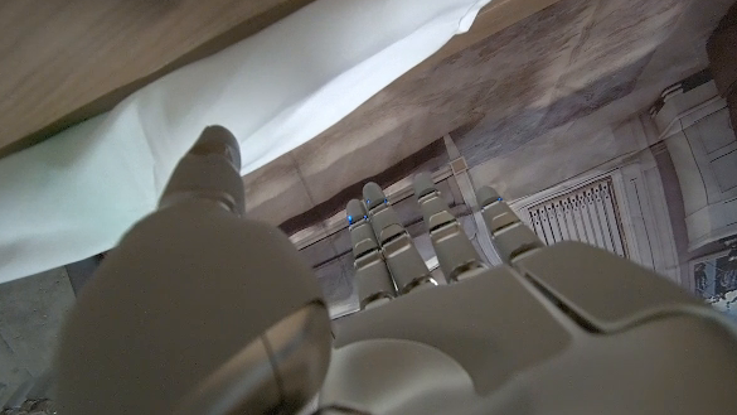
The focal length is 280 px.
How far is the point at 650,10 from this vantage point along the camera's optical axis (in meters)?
0.467

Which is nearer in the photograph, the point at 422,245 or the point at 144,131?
the point at 144,131

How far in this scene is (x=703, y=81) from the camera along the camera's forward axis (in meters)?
0.465

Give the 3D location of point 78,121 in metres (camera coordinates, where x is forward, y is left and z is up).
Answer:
(0.183, 0.181, 0.049)

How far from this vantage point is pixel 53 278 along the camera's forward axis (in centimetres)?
70.2

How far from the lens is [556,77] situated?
19.44 inches

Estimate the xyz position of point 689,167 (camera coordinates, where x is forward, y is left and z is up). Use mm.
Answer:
(469, -550, 63)

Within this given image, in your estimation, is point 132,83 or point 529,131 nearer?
point 132,83

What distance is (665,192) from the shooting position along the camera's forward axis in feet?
1.572

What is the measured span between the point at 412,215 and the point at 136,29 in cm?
48.2

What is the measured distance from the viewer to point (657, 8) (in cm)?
46.6

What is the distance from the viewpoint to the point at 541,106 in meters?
0.500

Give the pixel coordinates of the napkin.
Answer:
(231,100)

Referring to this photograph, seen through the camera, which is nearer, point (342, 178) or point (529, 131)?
point (529, 131)

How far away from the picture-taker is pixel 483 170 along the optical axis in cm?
52.7

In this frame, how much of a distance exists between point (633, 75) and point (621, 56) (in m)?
0.035

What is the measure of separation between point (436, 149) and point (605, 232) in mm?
345

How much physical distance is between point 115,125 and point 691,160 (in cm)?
76.1
